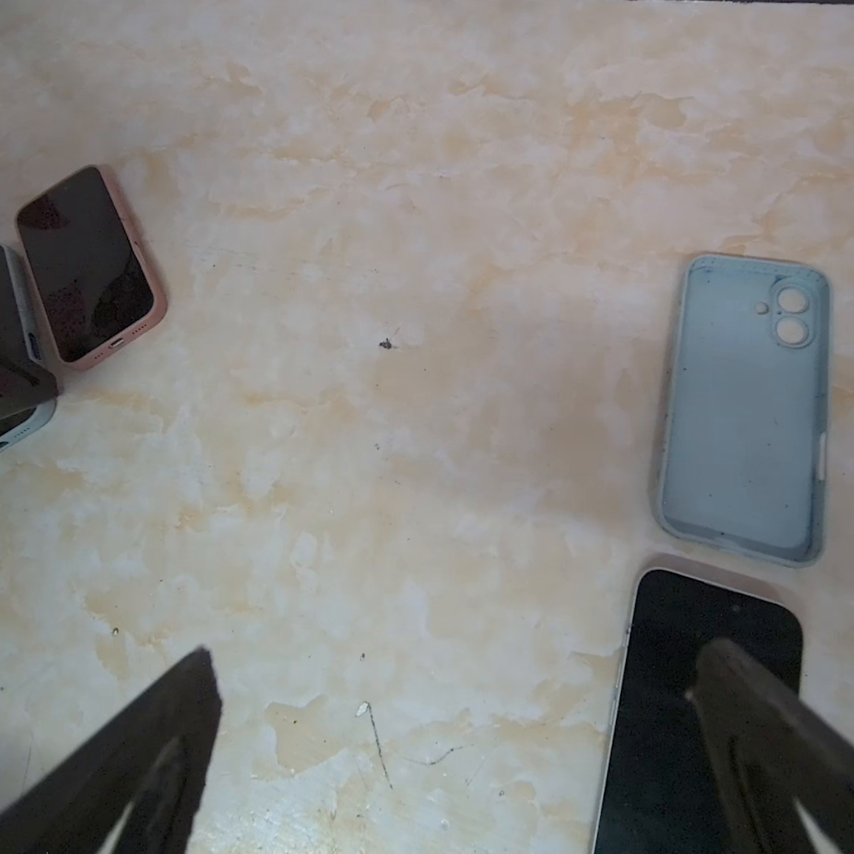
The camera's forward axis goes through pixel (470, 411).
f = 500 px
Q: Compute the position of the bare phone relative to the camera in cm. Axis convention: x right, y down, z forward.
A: (9.3, 10.4, 22.4)
